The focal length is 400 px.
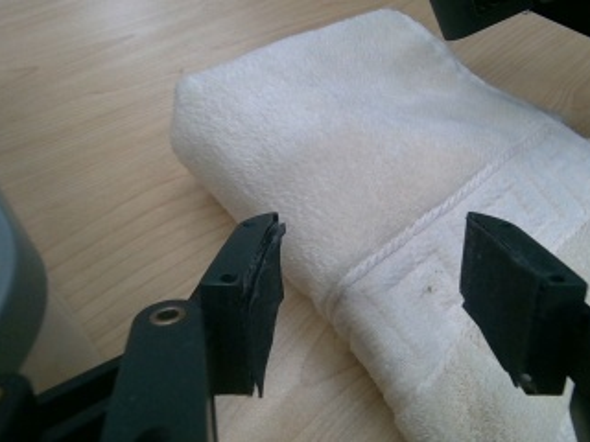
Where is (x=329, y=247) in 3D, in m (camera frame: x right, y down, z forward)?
(0.013, 0.010, 0.145)

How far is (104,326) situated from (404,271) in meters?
0.129

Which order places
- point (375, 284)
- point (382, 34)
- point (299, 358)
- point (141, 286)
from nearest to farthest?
1. point (375, 284)
2. point (299, 358)
3. point (141, 286)
4. point (382, 34)

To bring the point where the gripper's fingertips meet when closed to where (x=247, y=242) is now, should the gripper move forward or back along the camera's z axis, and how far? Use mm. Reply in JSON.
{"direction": "back", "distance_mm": 24}

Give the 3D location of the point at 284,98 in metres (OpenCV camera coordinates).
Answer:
(-0.004, -0.054, 0.177)

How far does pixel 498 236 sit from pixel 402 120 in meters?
0.112

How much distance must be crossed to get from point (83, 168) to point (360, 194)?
16.3 centimetres

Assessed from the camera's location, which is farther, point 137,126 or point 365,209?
point 137,126

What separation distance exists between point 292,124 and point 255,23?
20.9 centimetres

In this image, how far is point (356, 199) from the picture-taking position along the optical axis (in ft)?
0.505

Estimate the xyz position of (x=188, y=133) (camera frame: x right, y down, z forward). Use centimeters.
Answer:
(-4.7, -4.0, 18.5)

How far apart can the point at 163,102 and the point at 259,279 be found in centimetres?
22.2

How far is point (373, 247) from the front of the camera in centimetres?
14.7

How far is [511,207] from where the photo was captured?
0.169 m

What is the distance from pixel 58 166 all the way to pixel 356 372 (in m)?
0.195

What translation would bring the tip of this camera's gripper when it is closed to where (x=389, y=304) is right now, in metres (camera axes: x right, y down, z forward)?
(0.014, 0.022, 0.027)

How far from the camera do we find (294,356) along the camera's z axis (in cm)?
16.8

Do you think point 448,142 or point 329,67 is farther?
point 329,67

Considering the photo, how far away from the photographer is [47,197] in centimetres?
22.0

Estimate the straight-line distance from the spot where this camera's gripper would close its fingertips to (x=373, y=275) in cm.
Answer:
3.4

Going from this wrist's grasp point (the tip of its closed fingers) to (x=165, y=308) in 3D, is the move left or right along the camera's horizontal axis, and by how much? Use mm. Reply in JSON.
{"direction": "left", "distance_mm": 42}

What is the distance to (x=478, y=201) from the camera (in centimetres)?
16.6

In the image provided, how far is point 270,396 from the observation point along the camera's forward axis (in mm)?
159

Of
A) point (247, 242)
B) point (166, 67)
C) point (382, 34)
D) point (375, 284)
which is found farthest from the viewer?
point (166, 67)

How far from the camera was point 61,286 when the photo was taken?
7.47 inches

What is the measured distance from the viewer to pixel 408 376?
0.131 meters

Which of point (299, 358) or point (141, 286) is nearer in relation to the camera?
point (299, 358)
